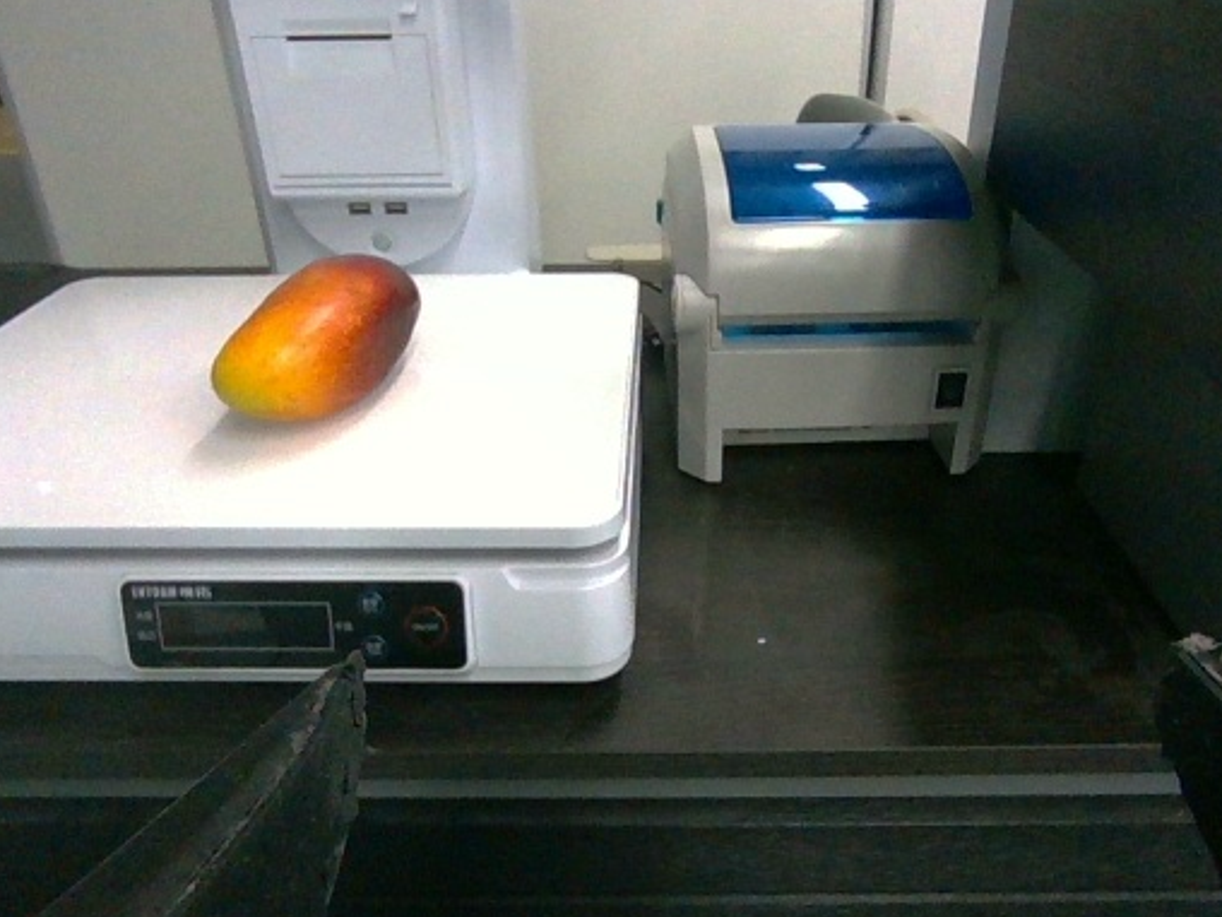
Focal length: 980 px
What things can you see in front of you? Mango, digital scale, label printer, dark table
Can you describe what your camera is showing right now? A red and yellow mango rests on a white digital scale, with a grey and blue printer beside it on a dark surface.
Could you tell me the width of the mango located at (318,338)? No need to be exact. 6 centimetres
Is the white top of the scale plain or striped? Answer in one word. Plain
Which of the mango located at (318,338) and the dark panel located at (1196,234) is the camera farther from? The mango
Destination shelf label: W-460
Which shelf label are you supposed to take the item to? W-460
